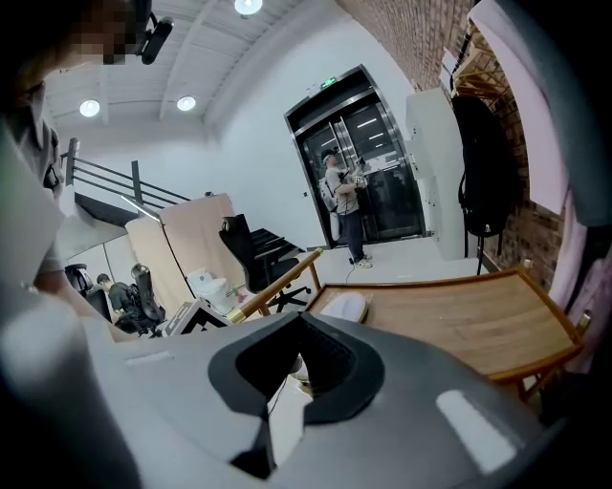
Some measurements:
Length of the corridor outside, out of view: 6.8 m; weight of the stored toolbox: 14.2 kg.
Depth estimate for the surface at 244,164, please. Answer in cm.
The surface at 244,164 lies at roughly 365 cm from the camera.
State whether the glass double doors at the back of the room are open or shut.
The glass double doors are shut.
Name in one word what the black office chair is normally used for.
Sitting
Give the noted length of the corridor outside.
6.8 m
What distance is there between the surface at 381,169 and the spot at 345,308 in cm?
From the surface at 381,169 to the spot at 345,308 it is 272 cm.
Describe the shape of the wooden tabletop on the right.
Rectangular with a raised rim
